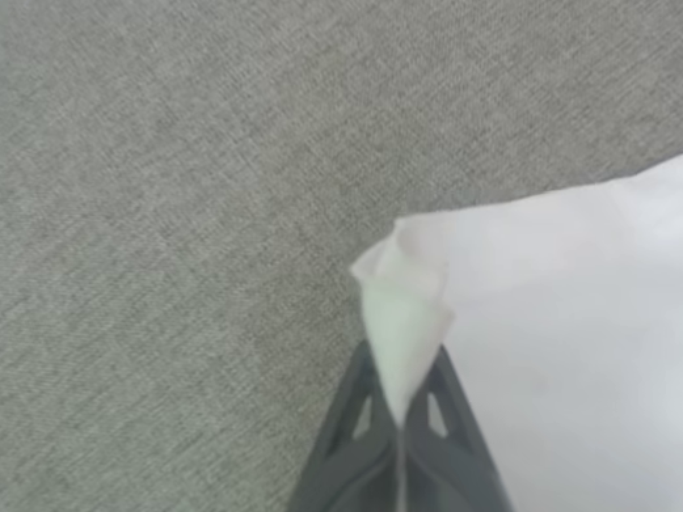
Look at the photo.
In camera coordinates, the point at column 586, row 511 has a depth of 131mm.
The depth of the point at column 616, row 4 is 165mm.
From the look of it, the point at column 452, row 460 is 77mm from the camera.
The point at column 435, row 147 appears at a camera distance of 162mm.
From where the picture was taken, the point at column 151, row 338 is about 161mm away.
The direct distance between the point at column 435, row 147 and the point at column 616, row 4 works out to 62mm.
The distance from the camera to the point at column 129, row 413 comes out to 157mm.
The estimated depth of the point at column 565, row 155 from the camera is 155mm.
